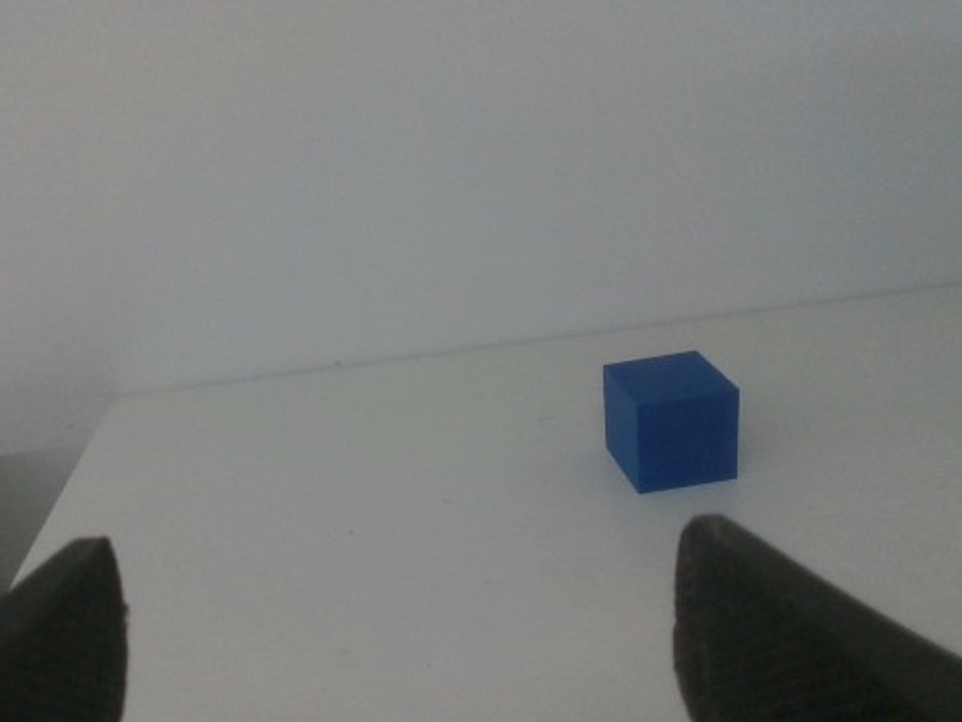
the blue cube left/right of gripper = right
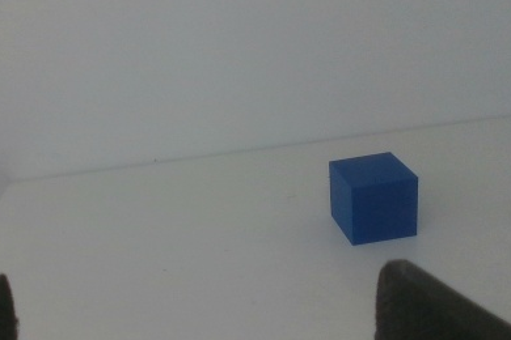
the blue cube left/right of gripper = right
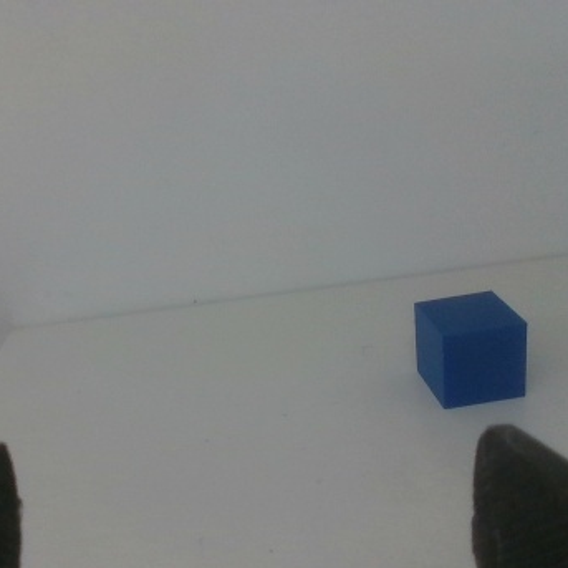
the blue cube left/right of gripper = right
